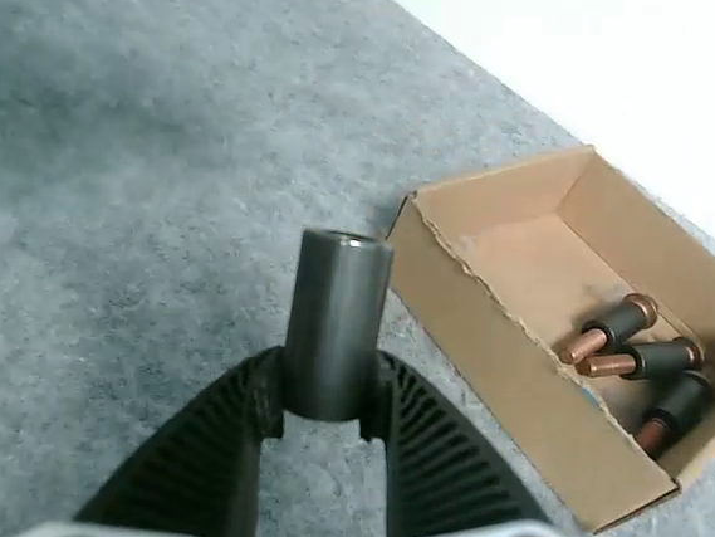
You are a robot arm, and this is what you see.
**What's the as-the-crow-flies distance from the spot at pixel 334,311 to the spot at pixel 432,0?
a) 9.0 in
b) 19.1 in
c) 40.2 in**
b

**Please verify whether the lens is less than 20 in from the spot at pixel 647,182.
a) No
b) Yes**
b

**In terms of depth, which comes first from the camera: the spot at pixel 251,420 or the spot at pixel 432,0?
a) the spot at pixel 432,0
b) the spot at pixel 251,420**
b

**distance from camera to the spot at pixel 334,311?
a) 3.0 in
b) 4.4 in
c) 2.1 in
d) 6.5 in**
b

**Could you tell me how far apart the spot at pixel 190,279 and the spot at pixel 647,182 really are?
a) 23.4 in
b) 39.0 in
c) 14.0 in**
c

